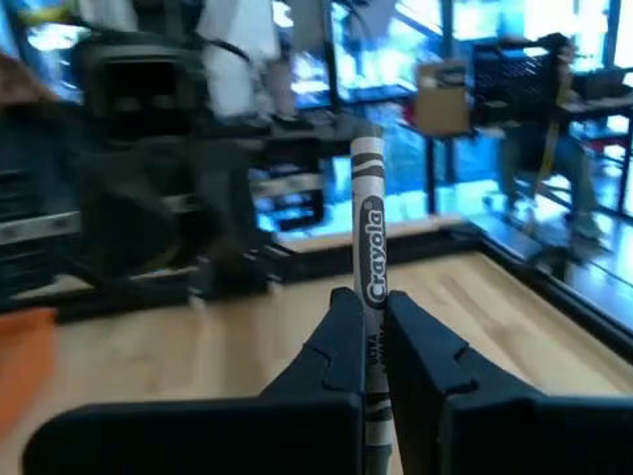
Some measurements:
Need depth of the grey crayon at pixel (x=368, y=251) from the camera. Answer in centimetres. Round it. Format: JSON
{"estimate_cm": 10}
Need depth of the surface at (x=575, y=374) from the camera. Answer in centimetres. Round it. Format: JSON
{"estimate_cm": 37}
Need depth of the surface at (x=157, y=50) from the camera. Answer in centimetres. Round it. Format: JSON
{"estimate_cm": 23}
Need depth of the surface at (x=616, y=271) from the camera. Answer in centimetres. Round it. Format: JSON
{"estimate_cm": 224}
